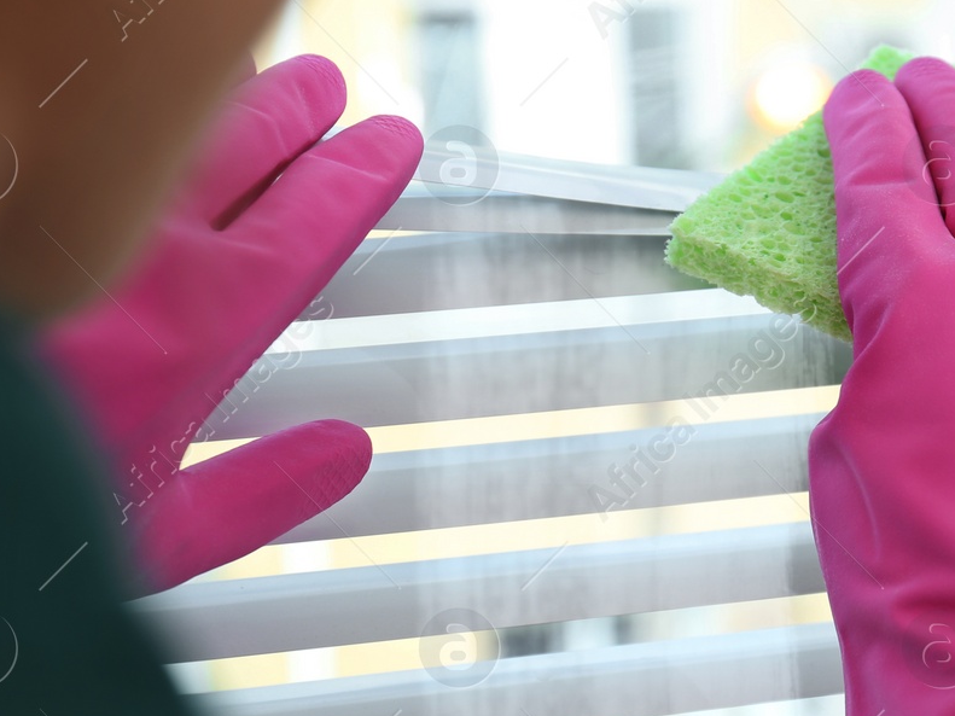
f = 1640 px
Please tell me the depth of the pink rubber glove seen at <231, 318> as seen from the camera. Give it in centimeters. The pink rubber glove seen at <231, 318> sits about 37.5cm away.
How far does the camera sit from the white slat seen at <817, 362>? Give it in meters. That's 0.428m.
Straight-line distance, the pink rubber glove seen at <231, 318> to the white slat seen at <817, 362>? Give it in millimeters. approx 148mm
